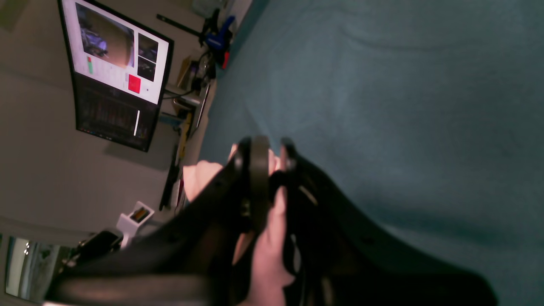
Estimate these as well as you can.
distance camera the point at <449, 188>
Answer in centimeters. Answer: 10.3 cm
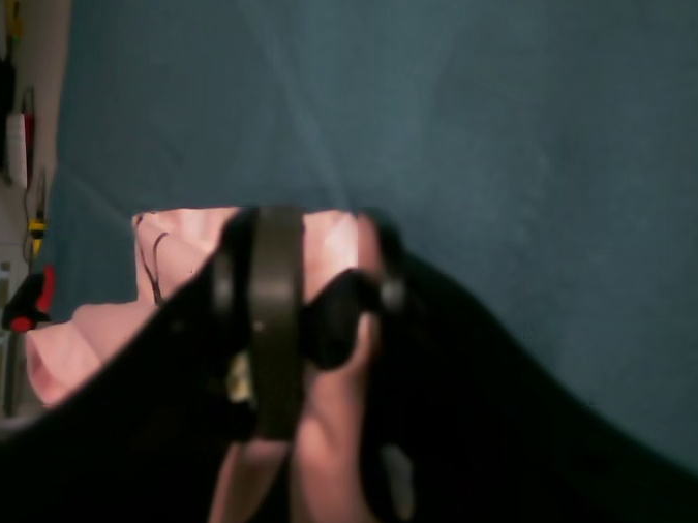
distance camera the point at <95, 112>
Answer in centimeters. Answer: 46.4 cm
